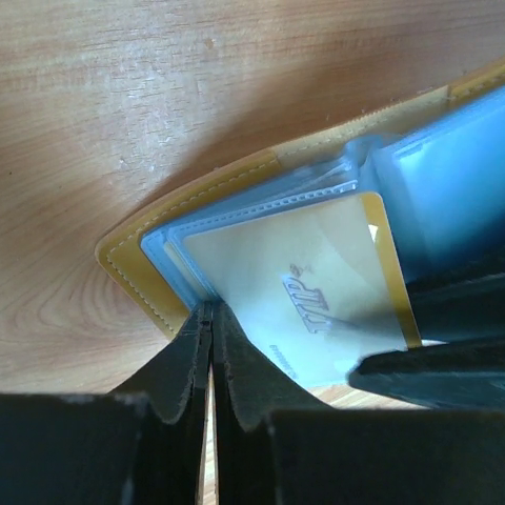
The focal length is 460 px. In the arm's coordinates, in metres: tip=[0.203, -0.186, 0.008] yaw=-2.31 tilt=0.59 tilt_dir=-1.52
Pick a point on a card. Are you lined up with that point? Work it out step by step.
Card: at (300, 267)
Going straight down, the gripper lands at: (201, 299)
Offset right in the picture ~ 0.013 m
Offset up in the picture ~ 0.028 m
Picture right, in the arm's axes = (cos(yaw), sin(yaw)) = (cos(-2.31), sin(-2.31)) = (-0.674, -0.739)
Picture up, in the arm's axes = (-sin(yaw), cos(yaw)) = (0.739, -0.674)
Move = offset right * picture right + offset up * picture up = 0.013 * (-0.674, -0.739) + 0.028 * (0.739, -0.674) = (0.012, -0.028) m
New position = tip + move = (0.203, -0.186) + (0.012, -0.028) = (0.215, -0.214) m
Distance to move = sqrt(0.012**2 + (-0.028)**2) = 0.030 m
Lined up (within 0.02 m)? 0.030 >= 0.02, so no
